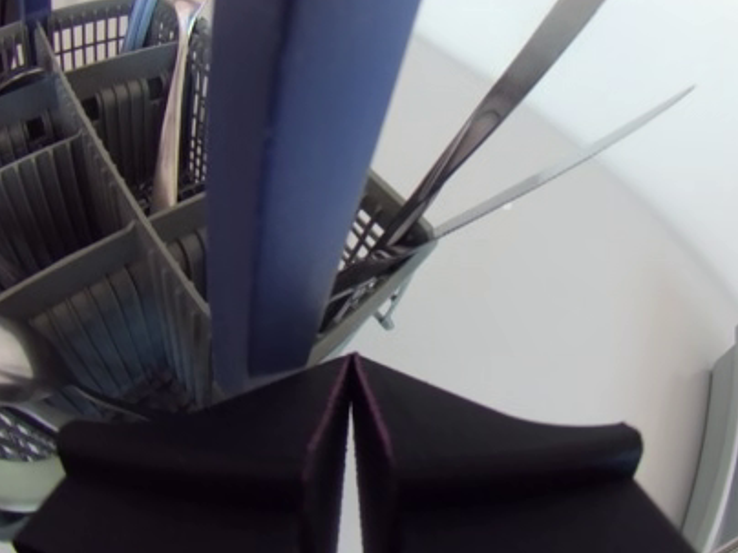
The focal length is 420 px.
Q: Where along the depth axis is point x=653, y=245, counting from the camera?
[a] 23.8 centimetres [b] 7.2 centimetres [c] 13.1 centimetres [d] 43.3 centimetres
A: d
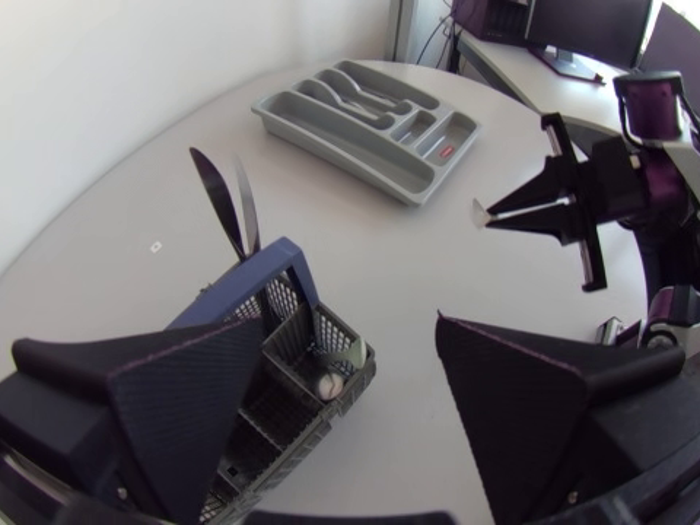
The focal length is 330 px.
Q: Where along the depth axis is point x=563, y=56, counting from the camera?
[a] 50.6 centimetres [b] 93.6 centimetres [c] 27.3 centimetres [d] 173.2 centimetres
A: b
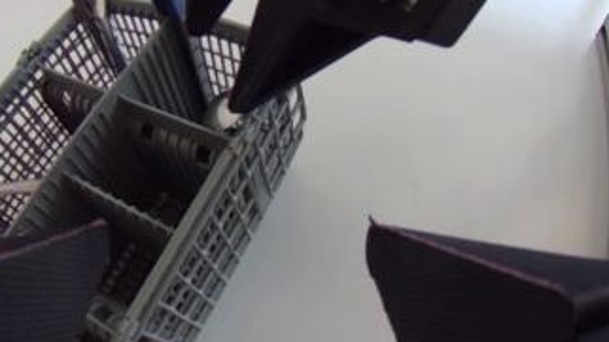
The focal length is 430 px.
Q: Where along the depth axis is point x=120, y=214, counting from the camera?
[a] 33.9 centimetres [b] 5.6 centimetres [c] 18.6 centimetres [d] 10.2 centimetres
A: c
